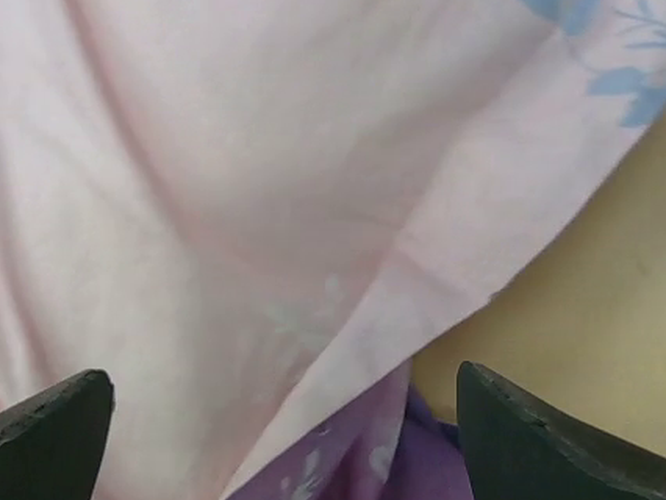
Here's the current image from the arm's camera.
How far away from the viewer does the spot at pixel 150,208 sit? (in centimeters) The distance from the camera to the spot at pixel 150,208 is 18.0 cm.
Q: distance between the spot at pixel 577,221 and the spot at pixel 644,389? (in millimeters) The distance separating the spot at pixel 577,221 and the spot at pixel 644,389 is roughly 82 mm.
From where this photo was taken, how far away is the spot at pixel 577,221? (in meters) The z-distance from the camera to the spot at pixel 577,221 is 0.296 m.
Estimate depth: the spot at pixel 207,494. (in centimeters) The range from the camera to the spot at pixel 207,494 is 21.0 cm.
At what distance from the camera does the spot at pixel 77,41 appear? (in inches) The spot at pixel 77,41 lies at roughly 7.1 in from the camera.
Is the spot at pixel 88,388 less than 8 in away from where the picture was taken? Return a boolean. true
